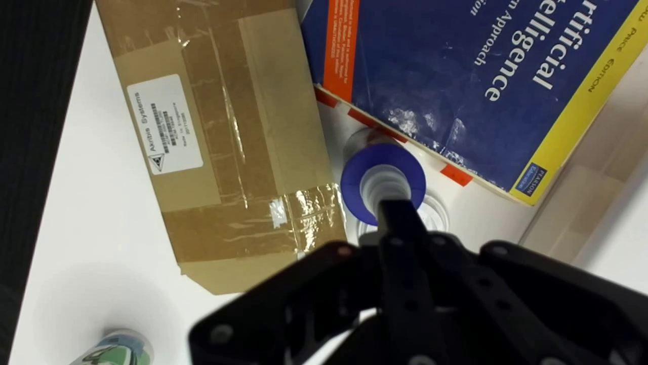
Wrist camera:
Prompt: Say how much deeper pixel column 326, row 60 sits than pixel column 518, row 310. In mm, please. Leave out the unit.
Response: 207

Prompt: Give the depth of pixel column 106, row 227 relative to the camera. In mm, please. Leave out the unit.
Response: 375

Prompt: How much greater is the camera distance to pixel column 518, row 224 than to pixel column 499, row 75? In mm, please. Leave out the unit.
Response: 61

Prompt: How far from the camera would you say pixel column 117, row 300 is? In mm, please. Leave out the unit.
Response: 392

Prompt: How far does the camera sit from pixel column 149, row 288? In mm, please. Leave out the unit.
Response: 386

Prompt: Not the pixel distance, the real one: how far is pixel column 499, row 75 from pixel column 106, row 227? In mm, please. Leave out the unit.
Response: 391

